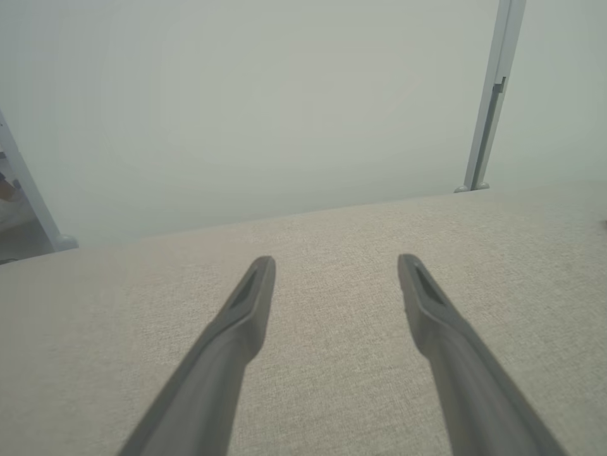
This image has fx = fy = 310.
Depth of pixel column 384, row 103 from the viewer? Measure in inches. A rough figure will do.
26 in
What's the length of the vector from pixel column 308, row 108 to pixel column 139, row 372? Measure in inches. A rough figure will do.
22 in
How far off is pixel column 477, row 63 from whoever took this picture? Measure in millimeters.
657 mm
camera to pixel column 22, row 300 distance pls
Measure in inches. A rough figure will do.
12 in
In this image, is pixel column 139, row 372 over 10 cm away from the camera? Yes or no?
yes
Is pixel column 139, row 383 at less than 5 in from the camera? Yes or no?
no
